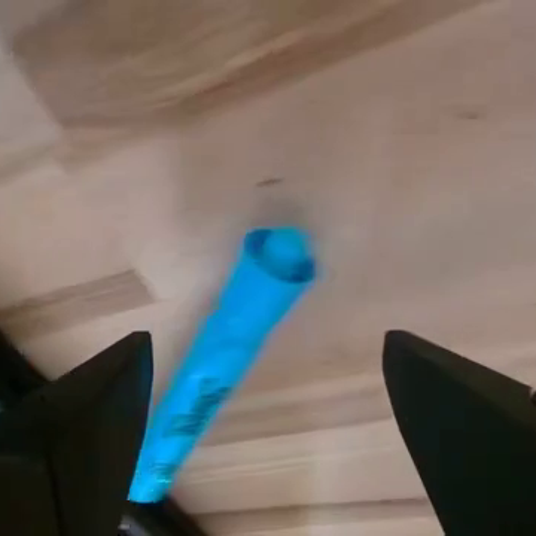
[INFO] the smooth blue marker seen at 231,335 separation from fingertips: 1.1 cm
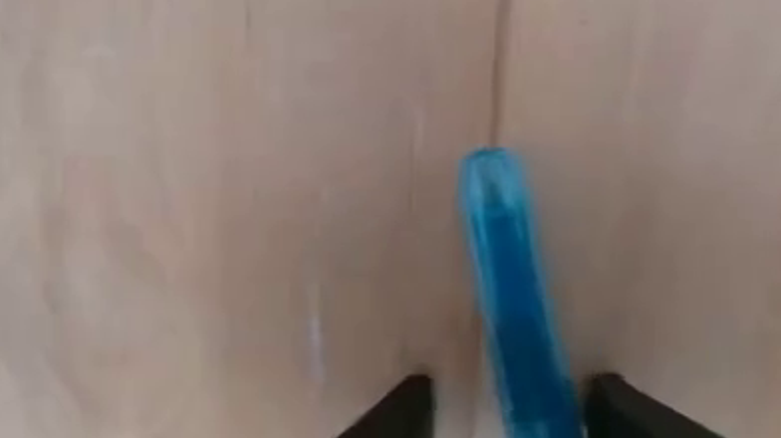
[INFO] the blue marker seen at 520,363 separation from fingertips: 1.6 cm
